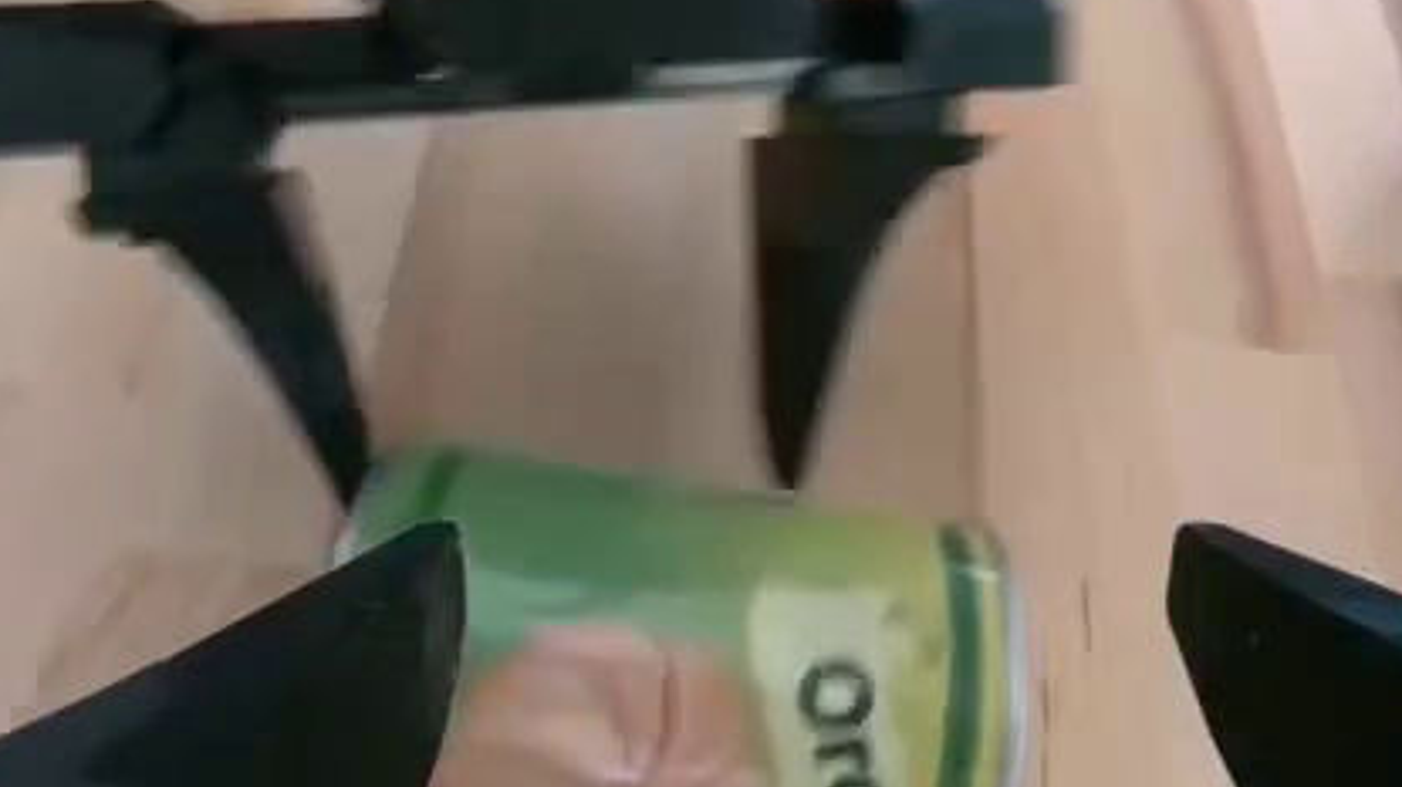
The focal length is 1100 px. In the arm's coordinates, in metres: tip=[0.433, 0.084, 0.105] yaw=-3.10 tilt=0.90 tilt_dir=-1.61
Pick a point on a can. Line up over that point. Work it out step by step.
Can: pixel (734, 727)
Where the gripper would land: (768, 692)
Error right in the picture ≈ -0.005 m
Error up in the picture ≈ -0.004 m
Picture right, in the arm's axes = (cos(yaw), sin(yaw)) = (cos(-3.10), sin(-3.10)) = (-0.999, -0.042)
Picture up, in the arm's axes = (-sin(yaw), cos(yaw)) = (0.042, -0.999)
Move = error right × picture right + error up × picture up = -0.005 × (-0.999, -0.042) + (-0.004) × (0.042, -0.999) = (0.005, 0.004) m
New position = tip + move = (0.433, 0.084) + (0.005, 0.004) = (0.438, 0.088) m
Length of the move = √(0.005² + 0.004²) = 0.006 m
Lined up already (within 0.02 m)? 0.006 < 0.02, so yes
